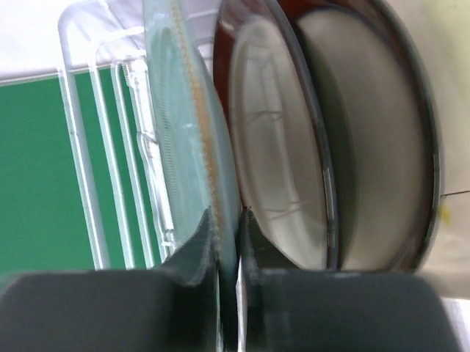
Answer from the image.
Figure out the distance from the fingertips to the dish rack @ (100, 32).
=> Something like 20.5 cm.
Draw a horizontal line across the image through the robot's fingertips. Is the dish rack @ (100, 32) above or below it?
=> In the image, the dish rack @ (100, 32) is above the robot's fingertips.
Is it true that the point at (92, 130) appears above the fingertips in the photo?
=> Yes.
